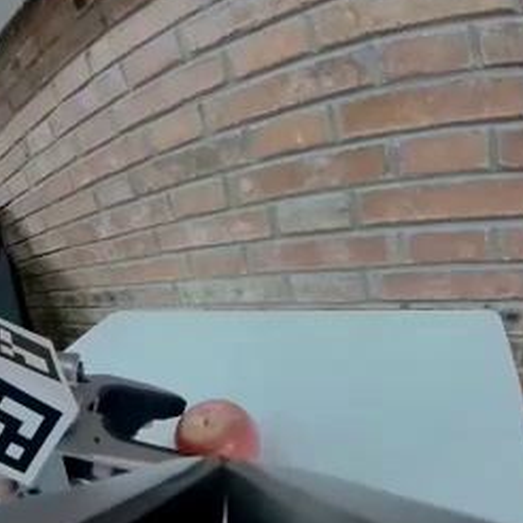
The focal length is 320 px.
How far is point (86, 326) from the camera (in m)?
0.903
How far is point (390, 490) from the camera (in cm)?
24.2
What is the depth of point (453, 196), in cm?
34.3
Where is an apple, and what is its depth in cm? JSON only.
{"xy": [215, 428], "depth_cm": 26.3}
